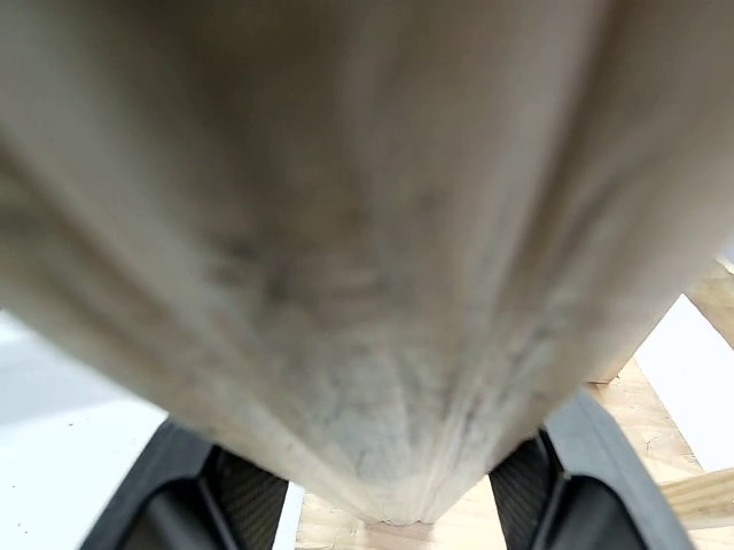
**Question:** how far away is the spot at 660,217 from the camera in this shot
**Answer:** 5.5 cm or so.

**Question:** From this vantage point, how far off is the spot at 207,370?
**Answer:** It's 6.1 cm away.

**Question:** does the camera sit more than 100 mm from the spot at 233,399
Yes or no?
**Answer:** No.

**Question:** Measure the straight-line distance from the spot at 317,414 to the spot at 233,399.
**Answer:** 1.6 cm or so.

